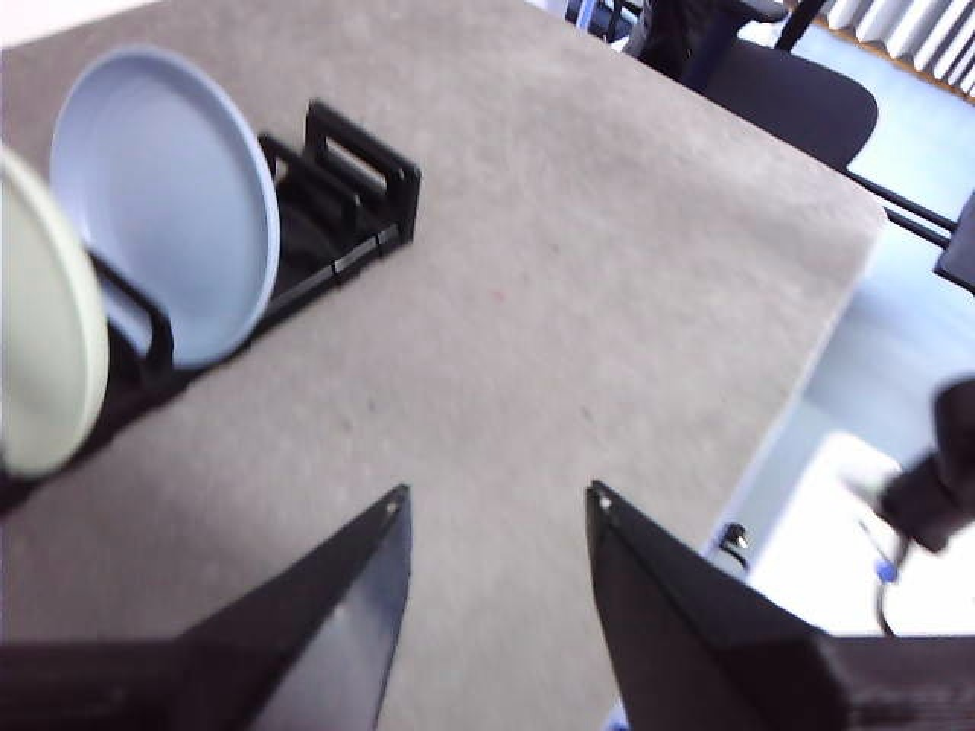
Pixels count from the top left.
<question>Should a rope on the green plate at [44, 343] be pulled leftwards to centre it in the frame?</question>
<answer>no</answer>
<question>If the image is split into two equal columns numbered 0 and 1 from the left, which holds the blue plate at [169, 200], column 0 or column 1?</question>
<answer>column 0</answer>
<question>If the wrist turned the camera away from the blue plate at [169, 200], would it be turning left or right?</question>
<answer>right</answer>
